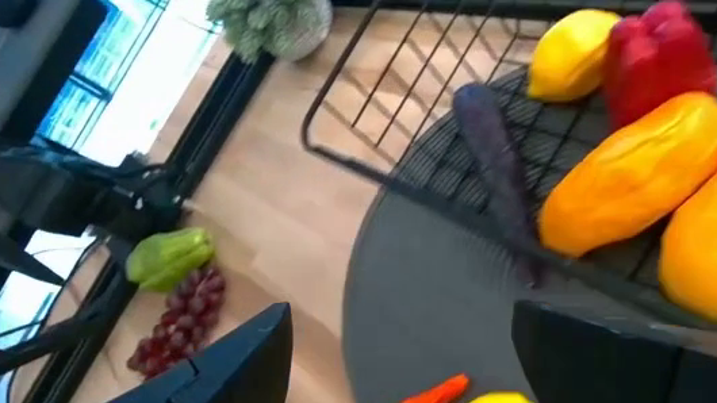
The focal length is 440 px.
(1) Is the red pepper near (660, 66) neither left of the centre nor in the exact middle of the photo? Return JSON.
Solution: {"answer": "yes"}
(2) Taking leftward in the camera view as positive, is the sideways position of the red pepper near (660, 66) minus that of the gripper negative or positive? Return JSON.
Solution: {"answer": "negative"}
